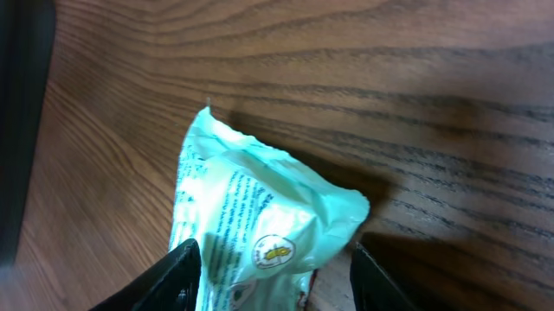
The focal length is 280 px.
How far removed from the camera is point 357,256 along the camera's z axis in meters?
0.088

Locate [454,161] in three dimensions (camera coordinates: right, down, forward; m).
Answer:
(0.057, 0.002, 0.087)

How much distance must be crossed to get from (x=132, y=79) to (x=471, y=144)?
20.3 centimetres

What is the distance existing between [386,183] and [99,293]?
0.226 m

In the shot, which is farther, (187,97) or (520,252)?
(187,97)

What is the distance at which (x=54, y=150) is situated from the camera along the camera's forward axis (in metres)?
0.277

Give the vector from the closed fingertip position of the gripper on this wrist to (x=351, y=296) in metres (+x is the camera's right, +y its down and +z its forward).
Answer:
(0.029, 0.018, 0.009)

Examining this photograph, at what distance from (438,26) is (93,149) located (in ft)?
0.808

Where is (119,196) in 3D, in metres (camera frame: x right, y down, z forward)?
(-0.112, 0.030, 0.201)

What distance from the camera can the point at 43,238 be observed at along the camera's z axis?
28.1cm

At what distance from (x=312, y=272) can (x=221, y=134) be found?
0.066m

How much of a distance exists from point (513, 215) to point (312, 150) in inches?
2.61

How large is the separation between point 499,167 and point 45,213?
36.5cm

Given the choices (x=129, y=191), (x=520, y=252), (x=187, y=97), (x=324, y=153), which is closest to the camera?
(x=520, y=252)

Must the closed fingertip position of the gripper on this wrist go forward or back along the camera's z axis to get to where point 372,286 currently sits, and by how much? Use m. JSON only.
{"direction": "back", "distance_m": 0.019}

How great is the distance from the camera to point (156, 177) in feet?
0.576

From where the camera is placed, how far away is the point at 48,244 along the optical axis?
0.896 ft

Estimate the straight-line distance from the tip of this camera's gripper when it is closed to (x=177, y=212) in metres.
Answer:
0.041

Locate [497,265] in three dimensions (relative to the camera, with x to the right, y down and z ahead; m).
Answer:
(0.065, 0.032, 0.080)

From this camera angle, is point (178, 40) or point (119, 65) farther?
point (119, 65)

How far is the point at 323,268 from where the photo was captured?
110 millimetres

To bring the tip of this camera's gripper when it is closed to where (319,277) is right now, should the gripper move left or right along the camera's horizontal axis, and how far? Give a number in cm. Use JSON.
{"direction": "right", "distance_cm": 1.8}

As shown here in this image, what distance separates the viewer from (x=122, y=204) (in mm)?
198

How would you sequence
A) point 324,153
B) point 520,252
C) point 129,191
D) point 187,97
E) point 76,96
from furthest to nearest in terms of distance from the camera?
point 76,96
point 129,191
point 187,97
point 324,153
point 520,252

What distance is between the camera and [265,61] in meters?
0.131

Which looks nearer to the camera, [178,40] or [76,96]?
[178,40]

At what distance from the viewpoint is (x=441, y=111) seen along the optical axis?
0.090 meters
